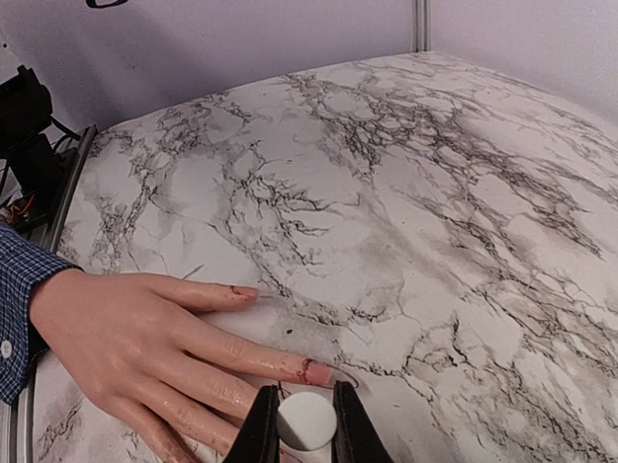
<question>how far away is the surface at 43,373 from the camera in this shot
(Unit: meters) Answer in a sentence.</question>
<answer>The estimated depth of the surface at 43,373 from the camera is 0.158 m.</answer>
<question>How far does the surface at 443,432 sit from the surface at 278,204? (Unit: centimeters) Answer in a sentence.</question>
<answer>Measured in 3D, the distance from the surface at 278,204 to the surface at 443,432 is 19.7 cm.</answer>
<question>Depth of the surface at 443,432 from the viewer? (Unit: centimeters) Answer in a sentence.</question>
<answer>The camera sees the surface at 443,432 at a depth of 12.5 cm.</answer>
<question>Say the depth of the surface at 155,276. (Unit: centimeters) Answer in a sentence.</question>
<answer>The surface at 155,276 lies at roughly 18.2 cm from the camera.</answer>
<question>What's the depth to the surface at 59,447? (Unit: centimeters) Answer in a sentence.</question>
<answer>Along the camera's viewing axis, the surface at 59,447 is 12.3 cm out.</answer>
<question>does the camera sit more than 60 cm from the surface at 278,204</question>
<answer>no</answer>
